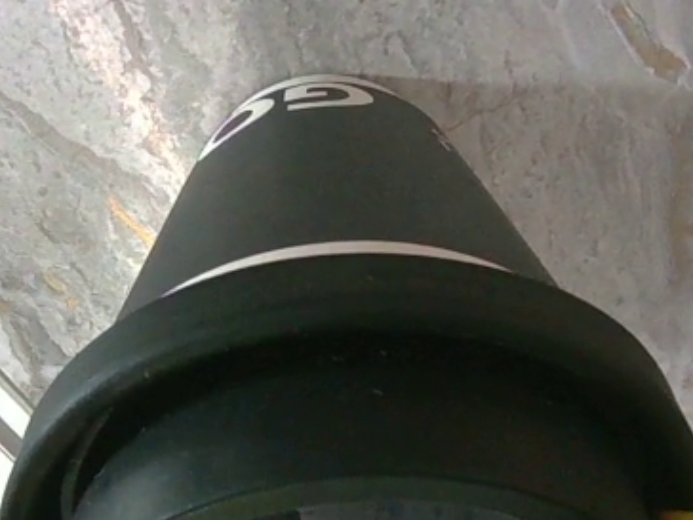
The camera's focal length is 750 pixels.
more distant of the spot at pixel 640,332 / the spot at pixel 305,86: the spot at pixel 640,332
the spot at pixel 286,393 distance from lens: 0.071 m
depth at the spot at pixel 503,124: 0.180 m
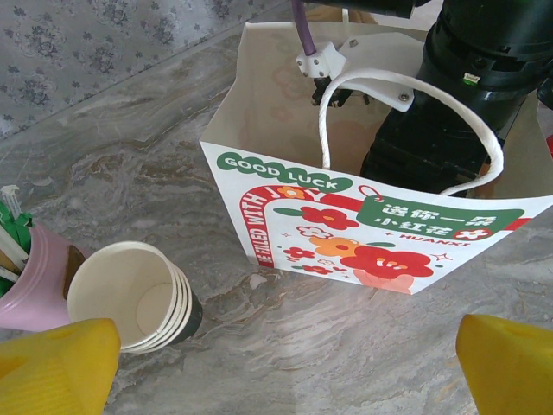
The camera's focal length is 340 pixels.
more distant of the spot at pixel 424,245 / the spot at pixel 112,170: the spot at pixel 112,170
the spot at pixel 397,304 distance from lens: 0.418 m
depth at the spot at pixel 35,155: 0.526 m
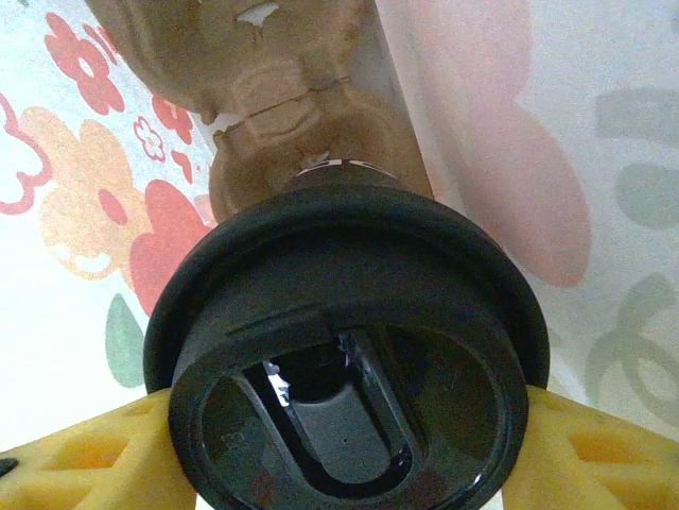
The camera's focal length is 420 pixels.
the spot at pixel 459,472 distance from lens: 0.083 m
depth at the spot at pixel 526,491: 0.078 m
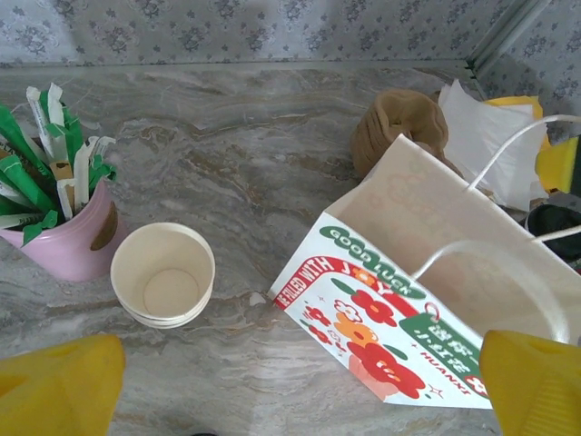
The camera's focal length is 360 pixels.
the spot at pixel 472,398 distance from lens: 0.287 m
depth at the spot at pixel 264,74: 0.655 m
